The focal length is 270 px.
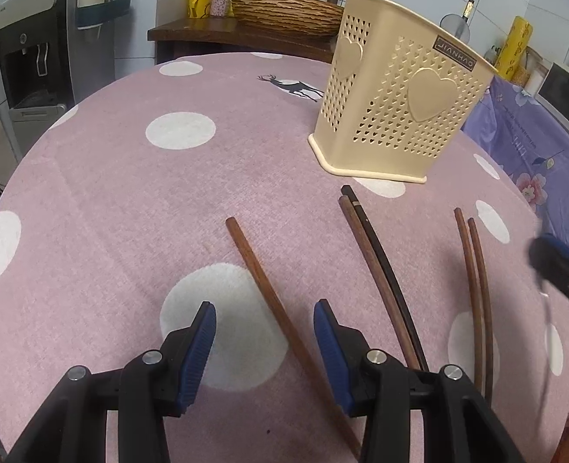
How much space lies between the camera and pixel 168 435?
0.087 meters

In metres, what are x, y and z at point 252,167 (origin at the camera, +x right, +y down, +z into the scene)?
(-0.026, -0.052, 0.212)

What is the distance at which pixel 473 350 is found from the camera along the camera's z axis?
0.149m

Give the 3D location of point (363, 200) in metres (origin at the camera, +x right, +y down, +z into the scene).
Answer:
(0.067, -0.026, 0.218)

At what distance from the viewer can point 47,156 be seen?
0.561 ft

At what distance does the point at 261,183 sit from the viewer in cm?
20.2

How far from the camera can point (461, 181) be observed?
305 mm

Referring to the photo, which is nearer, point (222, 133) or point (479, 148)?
point (222, 133)

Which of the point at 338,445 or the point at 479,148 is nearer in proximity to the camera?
the point at 338,445

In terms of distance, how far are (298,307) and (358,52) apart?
0.178 meters

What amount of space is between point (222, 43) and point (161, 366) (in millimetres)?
844

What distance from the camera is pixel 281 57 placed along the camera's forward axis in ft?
1.515

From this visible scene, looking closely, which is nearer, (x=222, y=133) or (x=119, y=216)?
(x=119, y=216)

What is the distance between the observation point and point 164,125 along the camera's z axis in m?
0.229

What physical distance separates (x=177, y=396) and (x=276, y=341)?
7.5 centimetres

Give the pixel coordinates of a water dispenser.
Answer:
(34, 59)

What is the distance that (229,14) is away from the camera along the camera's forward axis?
2.490 ft

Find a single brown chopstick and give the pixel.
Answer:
(260,286)

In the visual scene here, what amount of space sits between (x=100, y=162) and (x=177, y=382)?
0.650ft

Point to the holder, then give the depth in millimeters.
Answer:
[394, 102], 178 millimeters
